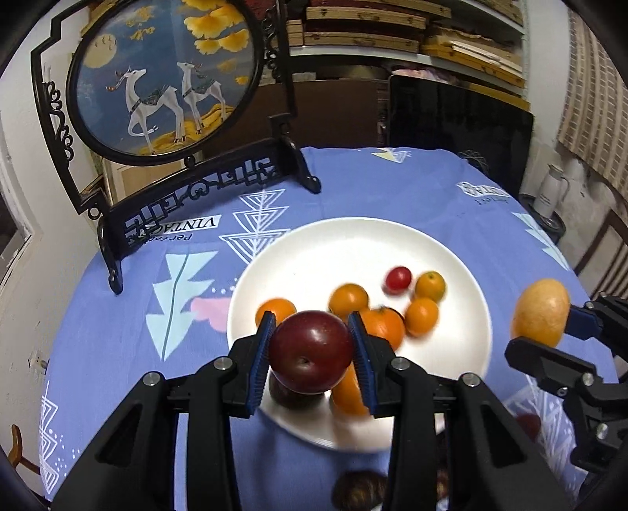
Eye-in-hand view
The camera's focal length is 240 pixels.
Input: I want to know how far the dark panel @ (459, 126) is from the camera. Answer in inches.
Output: Approximately 34.1 in.
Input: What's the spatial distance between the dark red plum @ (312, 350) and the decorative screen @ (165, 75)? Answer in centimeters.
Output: That's roughly 37.4 cm.
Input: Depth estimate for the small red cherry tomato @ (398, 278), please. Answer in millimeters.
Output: Estimated at 234 mm.
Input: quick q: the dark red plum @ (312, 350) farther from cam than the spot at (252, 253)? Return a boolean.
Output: False
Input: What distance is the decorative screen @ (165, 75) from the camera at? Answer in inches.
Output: It's roughly 8.5 in from the lens.
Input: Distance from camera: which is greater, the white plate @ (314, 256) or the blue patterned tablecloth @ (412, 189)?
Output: Farther: the blue patterned tablecloth
